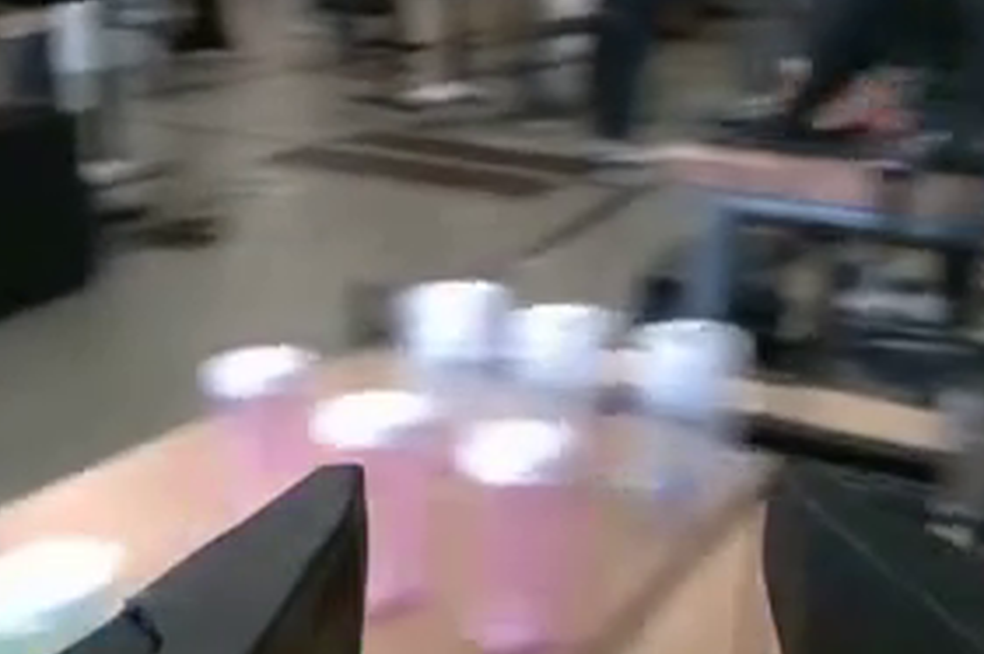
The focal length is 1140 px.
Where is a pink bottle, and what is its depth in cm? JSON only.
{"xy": [520, 456], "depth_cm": 30.5}
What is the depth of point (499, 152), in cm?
500.3
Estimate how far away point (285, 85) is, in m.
5.697
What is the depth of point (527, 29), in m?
5.166
